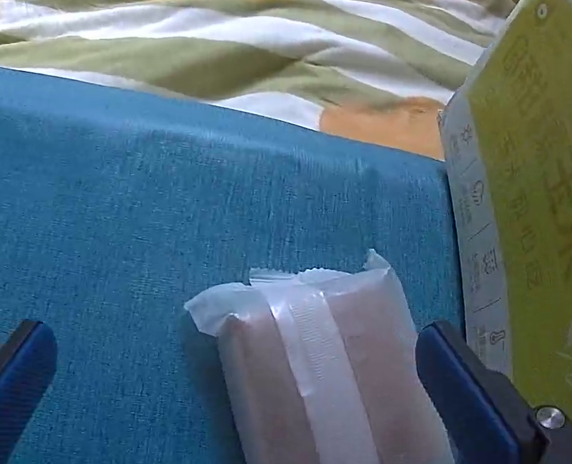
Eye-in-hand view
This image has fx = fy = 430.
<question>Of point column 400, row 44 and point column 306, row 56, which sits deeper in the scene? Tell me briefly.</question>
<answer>Point column 400, row 44 lies farther out.</answer>
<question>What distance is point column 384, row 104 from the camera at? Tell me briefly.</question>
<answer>It's 45 cm away.</answer>
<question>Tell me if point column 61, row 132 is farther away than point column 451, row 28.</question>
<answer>no</answer>
